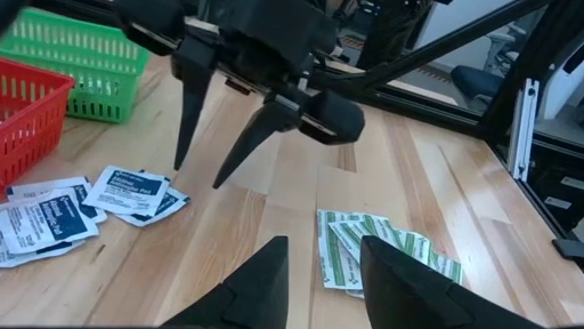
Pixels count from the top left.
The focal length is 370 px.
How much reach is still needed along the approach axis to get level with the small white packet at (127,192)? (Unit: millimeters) 162 mm.
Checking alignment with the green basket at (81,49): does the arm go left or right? Left.
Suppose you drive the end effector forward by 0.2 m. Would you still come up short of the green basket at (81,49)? Yes.
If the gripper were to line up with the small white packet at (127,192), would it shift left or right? Left.
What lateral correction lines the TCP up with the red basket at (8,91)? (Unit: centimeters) Left: 23 cm.
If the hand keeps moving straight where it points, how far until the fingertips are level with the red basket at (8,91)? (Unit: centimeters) 20 cm.
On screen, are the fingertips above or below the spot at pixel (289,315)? Above.
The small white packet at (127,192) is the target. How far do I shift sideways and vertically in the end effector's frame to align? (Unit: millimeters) Left: 135 mm, down: 40 mm.
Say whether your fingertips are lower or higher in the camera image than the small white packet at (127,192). Lower.
